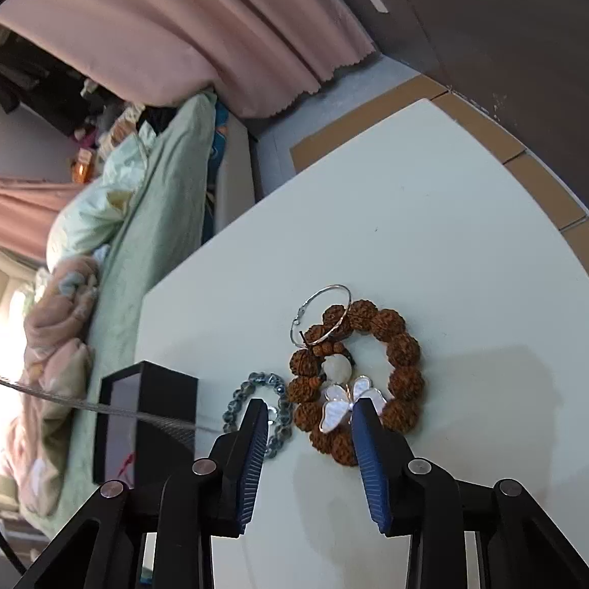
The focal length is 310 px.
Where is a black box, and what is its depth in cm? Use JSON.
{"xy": [145, 386], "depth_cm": 22.1}
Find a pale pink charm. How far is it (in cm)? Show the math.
Position in the image: (339, 404)
Opposite edges: (323, 411), (380, 391)
Size in pixels = sqrt((380 - 323)^2 + (411 - 391)^2) = 60 px
Actual size ≈ 3.3 cm
Depth = focal length * actual size / size in pixels = 310 * 3.3 / 60 = 17.1 cm
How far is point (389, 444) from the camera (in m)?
0.09
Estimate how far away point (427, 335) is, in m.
0.16
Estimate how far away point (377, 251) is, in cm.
19.9
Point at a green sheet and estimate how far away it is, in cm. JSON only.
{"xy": [162, 228], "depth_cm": 53.8}
